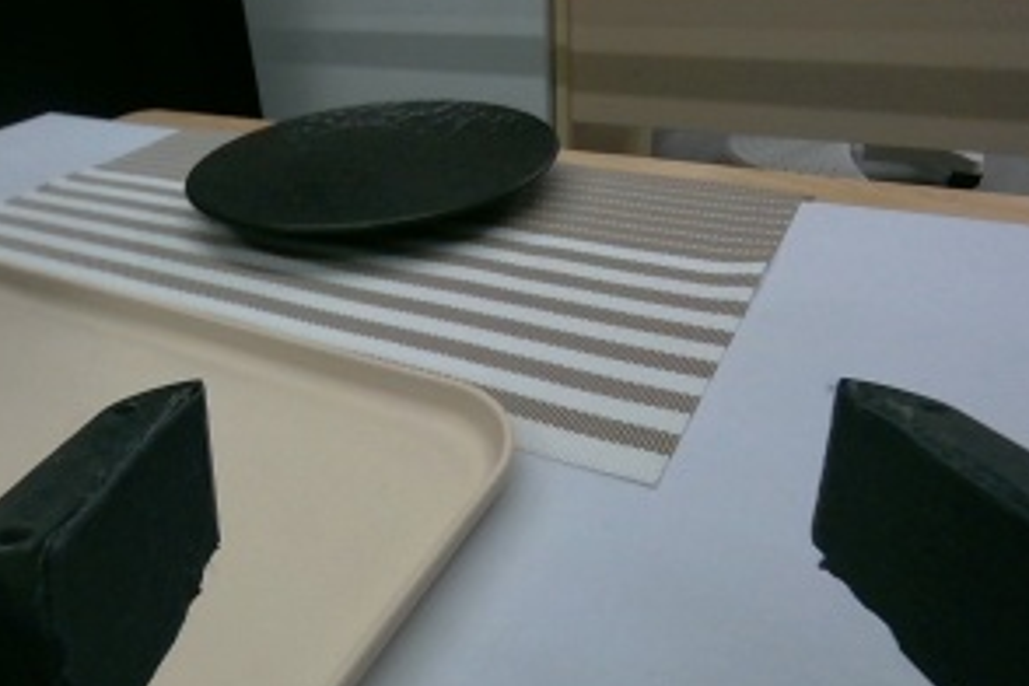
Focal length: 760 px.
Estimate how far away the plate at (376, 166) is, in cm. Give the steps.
True size ~ 20.1 cm
Edge pixels: (186, 189), (558, 148)
Size in pixels = sqrt((558 - 186)**2 + (189 - 148)**2) = 374 px
Distance = focal length * true size / size in pixels = 760 * 20.1 / 374 = 40.8 cm
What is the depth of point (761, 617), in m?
0.185
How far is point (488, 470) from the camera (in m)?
0.229
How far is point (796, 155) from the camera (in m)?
1.815
